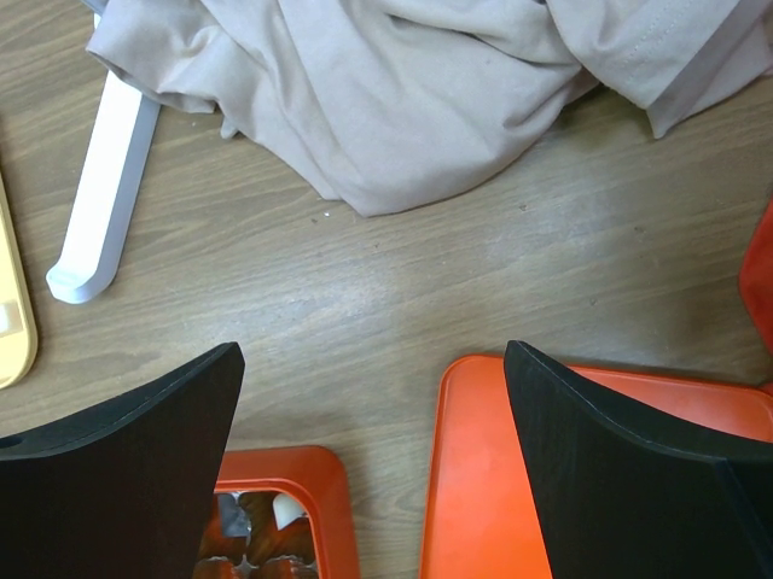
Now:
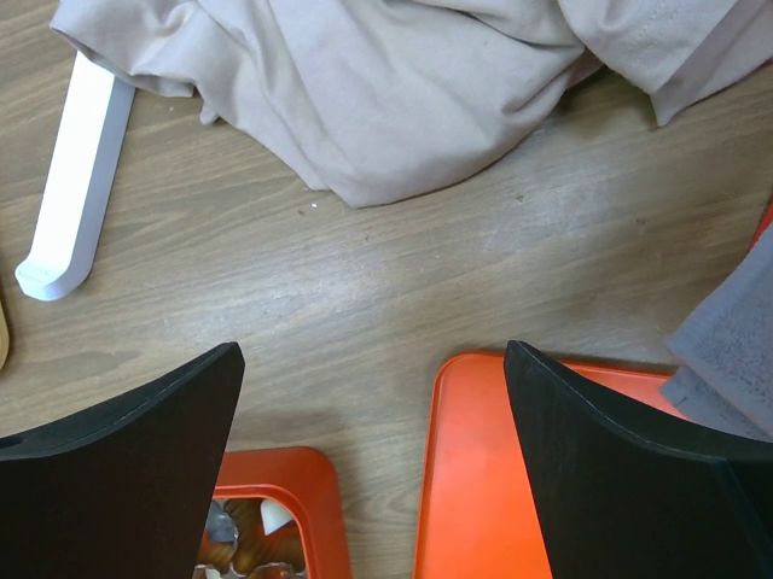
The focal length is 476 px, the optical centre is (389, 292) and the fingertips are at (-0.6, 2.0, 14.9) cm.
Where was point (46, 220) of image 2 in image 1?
[75, 228]
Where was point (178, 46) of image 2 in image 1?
[201, 66]
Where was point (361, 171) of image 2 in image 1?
[371, 182]
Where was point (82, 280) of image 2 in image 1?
[107, 284]
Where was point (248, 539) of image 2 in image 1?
[260, 533]
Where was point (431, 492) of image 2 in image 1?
[437, 491]
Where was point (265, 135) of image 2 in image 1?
[281, 148]
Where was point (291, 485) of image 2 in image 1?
[303, 481]
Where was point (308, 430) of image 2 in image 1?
[319, 429]
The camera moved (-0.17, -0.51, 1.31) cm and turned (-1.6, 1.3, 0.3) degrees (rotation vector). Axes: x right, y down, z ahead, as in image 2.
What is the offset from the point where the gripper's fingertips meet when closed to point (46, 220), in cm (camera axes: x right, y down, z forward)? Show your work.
In image 1: (75, 228)
Lens distortion: small
Without the rotation = (75, 228) rotated by (1.6, -1.3, -0.3) degrees = (58, 215)
Parallax in x = 58 − 46 = 12 px
Pixels from centre = 58 − 389 = -331 px
Depth = (focal length × move right − pixels from centre × move ahead) ÷ parallax = (476 × (-0.17) − (-331) × 1.31) ÷ 12 = (-80.92 − (-433.61)) ÷ 12 = 352.69 ÷ 12 = 29.4 cm
Right of the camera ≈ -21.5 cm
Down from the camera ≈ -4.5 cm
Offset = (right, down, depth) − fingertips = (-21.5, -4.5, 29.4) − (-0.6, 2.0, 14.9) = (-20.9, -6.5, 14.5) cm
Between the fingers? no
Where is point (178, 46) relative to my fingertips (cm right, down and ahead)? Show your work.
In image 1: (201, 66)
Lens distortion: small
Without the rotation = (201, 66) rotated by (1.6, -1.3, -0.3) degrees = (184, 48)
Parallax in x = 184 − 178 = 6 px, too small to triangulate
Estimated depth ≈ 25.6 cm
Right of the camera ≈ -11.6 cm
Down from the camera ≈ -13.4 cm
Offset = (right, down, depth) − fingertips = (-11.6, -13.4, 25.6) − (-0.6, 2.0, 14.9) = (-11.0, -15.4, 10.7) cm
Between the fingers? no
